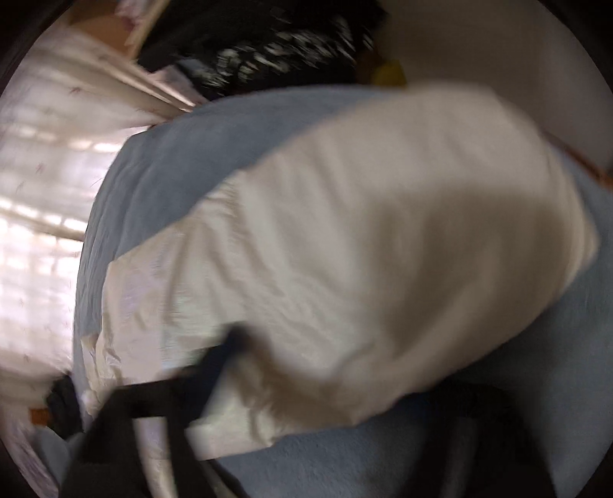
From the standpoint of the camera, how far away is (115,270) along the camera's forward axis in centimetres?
17.2

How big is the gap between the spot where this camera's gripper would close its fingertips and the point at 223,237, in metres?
0.073

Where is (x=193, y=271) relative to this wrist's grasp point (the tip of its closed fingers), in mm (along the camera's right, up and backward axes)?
(-70, 32, -4)

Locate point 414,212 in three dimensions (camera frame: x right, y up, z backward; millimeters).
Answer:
(46, 23, -92)

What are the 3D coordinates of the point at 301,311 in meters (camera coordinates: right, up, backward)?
(-0.002, -0.020, -0.104)

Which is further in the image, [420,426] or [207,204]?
[207,204]

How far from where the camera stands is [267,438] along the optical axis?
0.091 meters

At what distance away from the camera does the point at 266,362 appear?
10.3 centimetres

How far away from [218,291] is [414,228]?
0.102m

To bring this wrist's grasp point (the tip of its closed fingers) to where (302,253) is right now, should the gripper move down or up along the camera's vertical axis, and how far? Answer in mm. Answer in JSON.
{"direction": "up", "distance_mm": 42}

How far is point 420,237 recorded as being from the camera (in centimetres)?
8.9

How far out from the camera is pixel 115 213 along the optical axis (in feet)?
1.451

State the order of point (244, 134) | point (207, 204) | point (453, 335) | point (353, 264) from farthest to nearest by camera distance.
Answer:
point (244, 134) → point (207, 204) → point (353, 264) → point (453, 335)

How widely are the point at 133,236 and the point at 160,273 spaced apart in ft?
0.882

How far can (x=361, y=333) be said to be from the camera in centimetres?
9.2

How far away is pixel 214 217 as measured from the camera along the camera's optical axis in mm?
145

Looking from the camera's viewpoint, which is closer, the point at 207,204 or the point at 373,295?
the point at 373,295

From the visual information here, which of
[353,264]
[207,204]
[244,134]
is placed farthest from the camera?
[244,134]

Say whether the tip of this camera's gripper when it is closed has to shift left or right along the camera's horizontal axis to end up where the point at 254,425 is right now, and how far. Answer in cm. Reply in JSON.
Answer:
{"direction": "left", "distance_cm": 2.6}

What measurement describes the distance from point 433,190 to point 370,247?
39mm

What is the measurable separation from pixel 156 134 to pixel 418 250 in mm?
604

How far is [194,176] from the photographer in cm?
24.9

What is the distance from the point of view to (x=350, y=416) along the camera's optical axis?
9.1cm

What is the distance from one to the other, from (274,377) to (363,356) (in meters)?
0.042

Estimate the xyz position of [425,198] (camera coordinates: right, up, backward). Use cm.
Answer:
(5.1, 2.9, -9.1)

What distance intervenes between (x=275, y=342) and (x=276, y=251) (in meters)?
0.044

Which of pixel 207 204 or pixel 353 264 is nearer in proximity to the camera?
pixel 353 264
